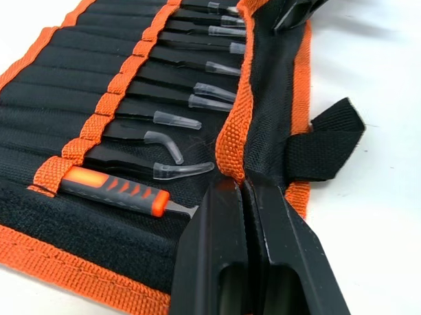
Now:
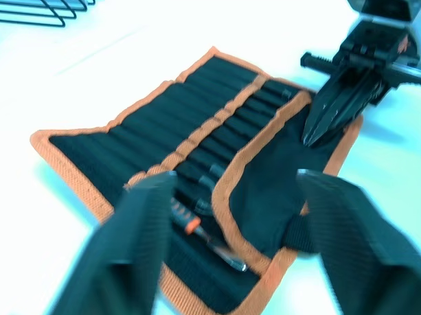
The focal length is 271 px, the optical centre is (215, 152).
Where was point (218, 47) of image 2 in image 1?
out of view
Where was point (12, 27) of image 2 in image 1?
out of view
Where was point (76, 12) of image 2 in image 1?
out of view
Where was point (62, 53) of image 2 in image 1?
out of view
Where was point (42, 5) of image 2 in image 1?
out of view
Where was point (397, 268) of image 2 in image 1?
on the gripper
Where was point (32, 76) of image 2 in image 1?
out of view
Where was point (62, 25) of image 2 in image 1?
out of view
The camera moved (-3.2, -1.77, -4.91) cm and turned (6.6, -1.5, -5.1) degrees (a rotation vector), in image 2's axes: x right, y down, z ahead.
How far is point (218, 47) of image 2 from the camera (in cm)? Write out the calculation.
Match in image 1: out of view, so can't triangulate
Estimated depth ≈ 28.9 cm
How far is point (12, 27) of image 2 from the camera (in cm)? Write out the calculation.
Match in image 1: out of view, so can't triangulate
Estimated depth ≈ 32.5 cm
